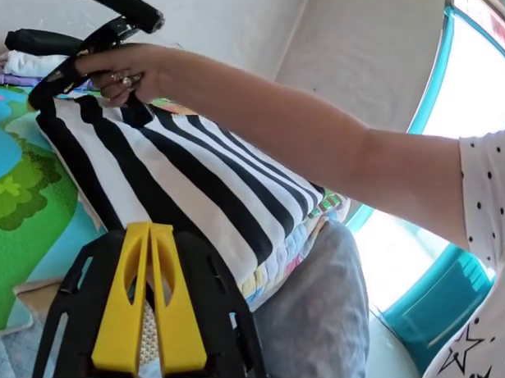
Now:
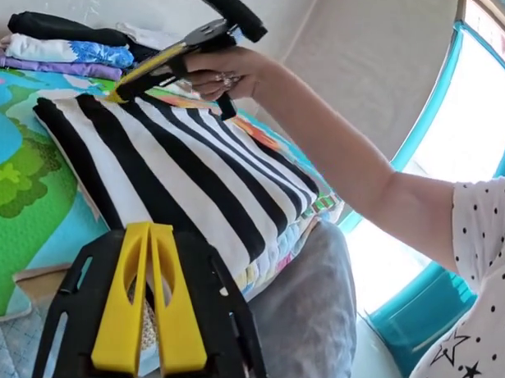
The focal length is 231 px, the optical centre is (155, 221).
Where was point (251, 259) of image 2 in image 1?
[259, 262]
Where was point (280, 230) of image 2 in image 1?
[287, 232]
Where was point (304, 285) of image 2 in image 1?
[314, 287]
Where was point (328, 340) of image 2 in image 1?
[342, 340]
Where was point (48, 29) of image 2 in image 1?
[44, 45]
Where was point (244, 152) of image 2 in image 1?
[247, 156]
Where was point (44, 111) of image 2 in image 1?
[43, 121]
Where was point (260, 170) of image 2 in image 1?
[264, 172]
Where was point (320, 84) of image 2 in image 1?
[317, 84]
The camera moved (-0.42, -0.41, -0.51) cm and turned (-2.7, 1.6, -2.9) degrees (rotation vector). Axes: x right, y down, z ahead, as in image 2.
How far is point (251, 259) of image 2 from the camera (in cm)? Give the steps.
Same point in image 1: (259, 262)
Lens distortion: too large to triangulate
Depth ~ 25.3 cm
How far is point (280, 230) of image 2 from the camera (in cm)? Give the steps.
Same point in image 1: (287, 232)
Lens distortion: too large to triangulate
Depth ~ 29.3 cm
